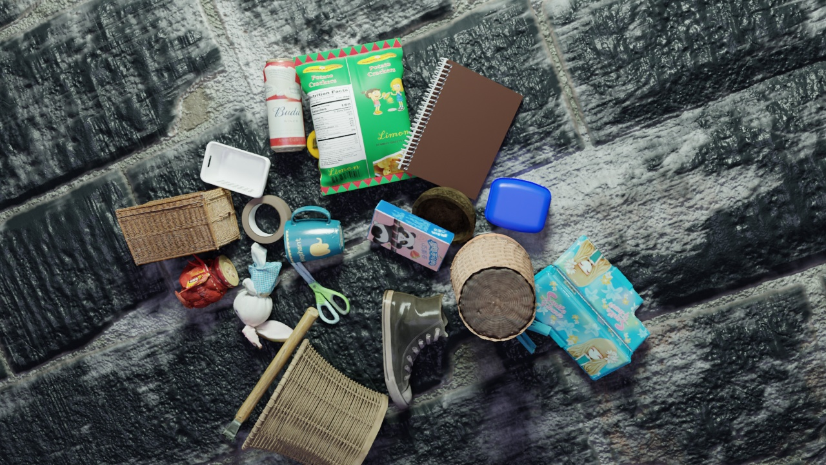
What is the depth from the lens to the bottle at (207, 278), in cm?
117.8
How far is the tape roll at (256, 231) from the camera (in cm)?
117.5
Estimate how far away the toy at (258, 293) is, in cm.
117.2
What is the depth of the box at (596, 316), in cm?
109.9
